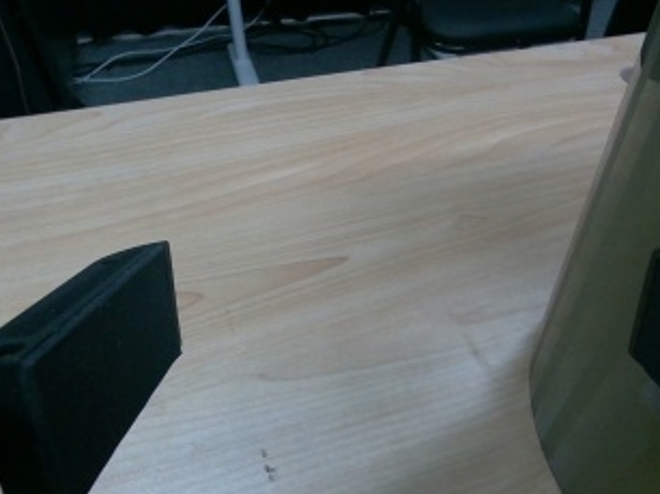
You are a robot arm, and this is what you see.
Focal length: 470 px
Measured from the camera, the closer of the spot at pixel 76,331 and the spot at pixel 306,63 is the spot at pixel 76,331.
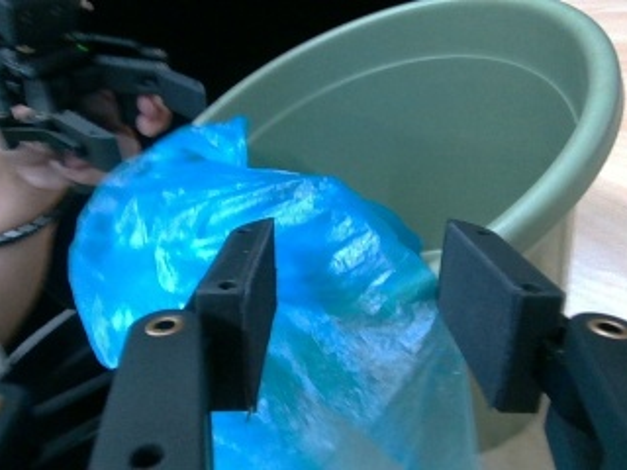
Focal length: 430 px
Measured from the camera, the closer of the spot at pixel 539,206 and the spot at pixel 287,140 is the spot at pixel 539,206.
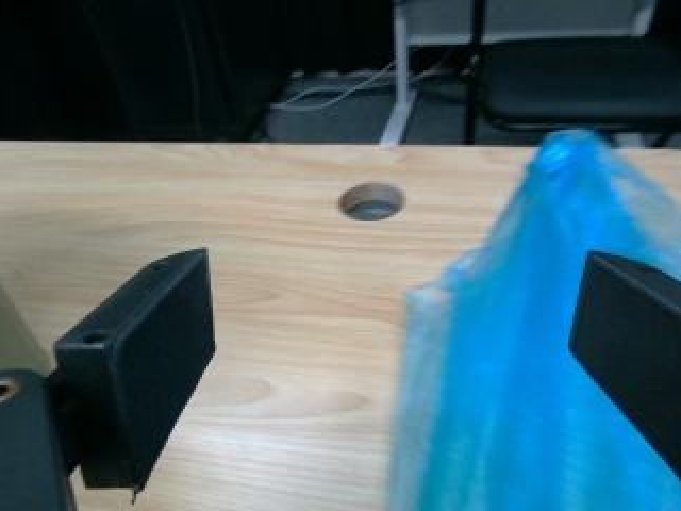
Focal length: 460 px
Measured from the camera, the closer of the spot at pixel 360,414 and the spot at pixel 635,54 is the spot at pixel 360,414.
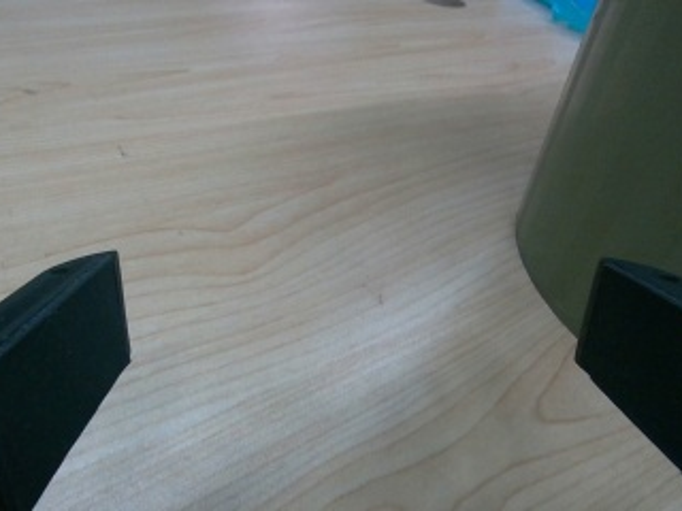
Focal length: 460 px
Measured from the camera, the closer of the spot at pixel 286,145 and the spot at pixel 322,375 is the spot at pixel 322,375.
